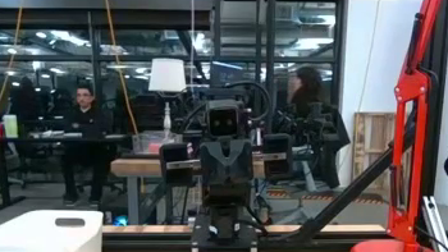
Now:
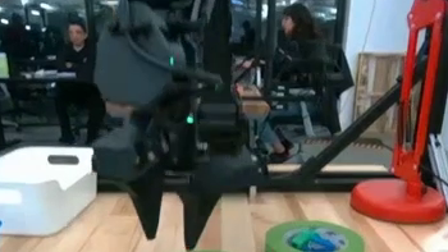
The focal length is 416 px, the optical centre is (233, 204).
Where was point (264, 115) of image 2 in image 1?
[265, 174]
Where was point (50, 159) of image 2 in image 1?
[57, 221]
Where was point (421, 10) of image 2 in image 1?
[407, 85]
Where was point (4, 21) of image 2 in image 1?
[15, 84]
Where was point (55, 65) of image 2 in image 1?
[62, 126]
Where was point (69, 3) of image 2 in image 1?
[78, 67]
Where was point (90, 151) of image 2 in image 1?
[96, 214]
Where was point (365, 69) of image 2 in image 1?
[361, 127]
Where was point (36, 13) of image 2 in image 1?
[46, 76]
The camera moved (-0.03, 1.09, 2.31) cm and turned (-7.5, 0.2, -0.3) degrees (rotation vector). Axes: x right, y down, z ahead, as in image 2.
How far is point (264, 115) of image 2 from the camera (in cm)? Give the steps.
In image 1: (265, 174)
Lens distortion: small
Without the rotation = (265, 174) rotated by (7.5, -0.2, 0.3) degrees = (264, 119)
Parallax in y = 119 - 115 = 4 px, too small to triangulate
Estimated depth ≈ 192.9 cm
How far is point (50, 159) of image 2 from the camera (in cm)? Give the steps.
In image 1: (57, 221)
Lens distortion: small
Without the rotation = (57, 221) rotated by (7.5, -0.2, 0.3) degrees = (55, 165)
Parallax in y = 165 - 159 = 6 px, too small to triangulate
Estimated depth ≈ 72.2 cm
